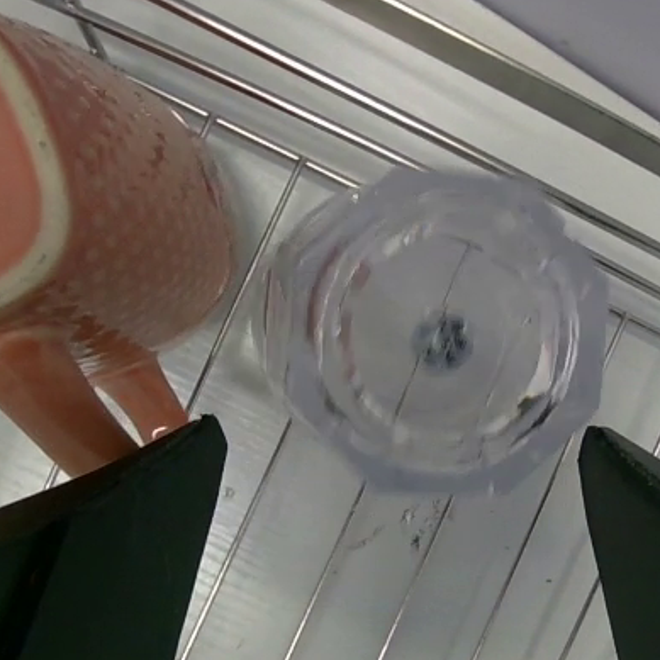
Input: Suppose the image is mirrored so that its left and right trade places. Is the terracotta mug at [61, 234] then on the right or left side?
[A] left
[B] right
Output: [B]
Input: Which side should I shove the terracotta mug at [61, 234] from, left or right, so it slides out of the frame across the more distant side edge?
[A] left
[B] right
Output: [A]
